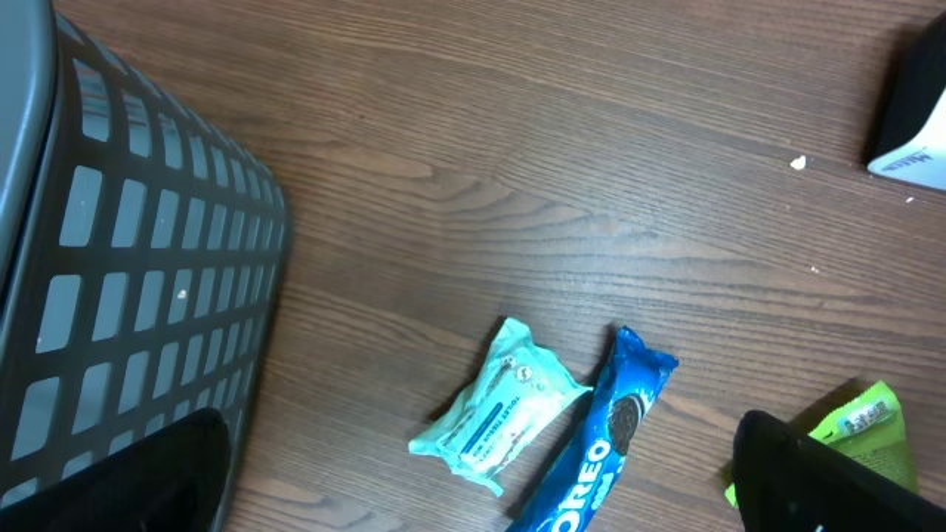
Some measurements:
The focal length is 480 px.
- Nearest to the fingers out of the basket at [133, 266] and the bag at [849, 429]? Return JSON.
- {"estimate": "basket"}
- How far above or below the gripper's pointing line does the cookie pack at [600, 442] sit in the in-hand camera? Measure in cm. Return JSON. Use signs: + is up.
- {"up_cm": -19.4}
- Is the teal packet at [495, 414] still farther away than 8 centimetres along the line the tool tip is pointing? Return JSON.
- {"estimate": true}
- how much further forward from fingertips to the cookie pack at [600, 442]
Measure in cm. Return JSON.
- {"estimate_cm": 18.5}
